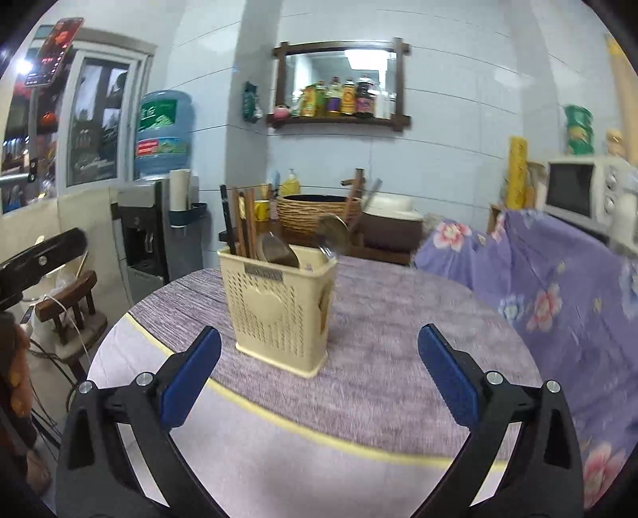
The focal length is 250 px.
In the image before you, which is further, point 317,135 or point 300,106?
point 317,135

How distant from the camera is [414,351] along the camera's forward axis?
34.3 cm

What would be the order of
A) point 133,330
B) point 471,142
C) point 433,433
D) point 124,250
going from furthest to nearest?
1. point 471,142
2. point 124,250
3. point 133,330
4. point 433,433

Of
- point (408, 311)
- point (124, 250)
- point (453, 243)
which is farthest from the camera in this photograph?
point (124, 250)

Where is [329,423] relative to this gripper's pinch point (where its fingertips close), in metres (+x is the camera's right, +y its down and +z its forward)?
(0.009, 0.148, 0.098)

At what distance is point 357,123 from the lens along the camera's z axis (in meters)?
1.121

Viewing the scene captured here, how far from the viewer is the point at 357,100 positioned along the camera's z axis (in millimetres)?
1003

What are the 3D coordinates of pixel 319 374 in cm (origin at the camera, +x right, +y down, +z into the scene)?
(-0.1, 15.8, 30.4)

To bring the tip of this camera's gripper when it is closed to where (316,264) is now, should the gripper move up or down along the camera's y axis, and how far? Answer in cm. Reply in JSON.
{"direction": "up", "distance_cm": 2.7}

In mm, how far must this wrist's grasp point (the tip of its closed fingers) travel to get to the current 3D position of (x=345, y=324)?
303

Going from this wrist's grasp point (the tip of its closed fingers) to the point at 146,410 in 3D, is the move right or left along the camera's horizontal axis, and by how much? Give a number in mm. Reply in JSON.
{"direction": "left", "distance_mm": 52}

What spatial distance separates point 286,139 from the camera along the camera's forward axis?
1.263m

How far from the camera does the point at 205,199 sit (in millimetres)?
1047

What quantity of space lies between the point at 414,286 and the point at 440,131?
0.954 m

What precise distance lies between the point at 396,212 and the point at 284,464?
0.755 meters

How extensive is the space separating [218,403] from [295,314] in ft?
0.493

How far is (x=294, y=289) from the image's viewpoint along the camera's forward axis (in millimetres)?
255

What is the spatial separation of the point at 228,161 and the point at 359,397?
1.049 meters

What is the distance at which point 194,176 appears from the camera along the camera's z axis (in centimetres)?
101.9

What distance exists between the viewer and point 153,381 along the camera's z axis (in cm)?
6.0

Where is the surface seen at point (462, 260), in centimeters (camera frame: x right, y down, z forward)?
(48.7, 1.1, 73.5)

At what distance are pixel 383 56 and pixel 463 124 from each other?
1.866ft

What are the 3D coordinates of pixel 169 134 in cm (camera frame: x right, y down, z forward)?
(-63.7, -52.2, 80.1)

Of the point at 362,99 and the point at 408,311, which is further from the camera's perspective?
the point at 362,99

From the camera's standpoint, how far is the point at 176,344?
1.074 ft

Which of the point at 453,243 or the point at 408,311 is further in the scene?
the point at 453,243

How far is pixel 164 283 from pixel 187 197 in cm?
38.6
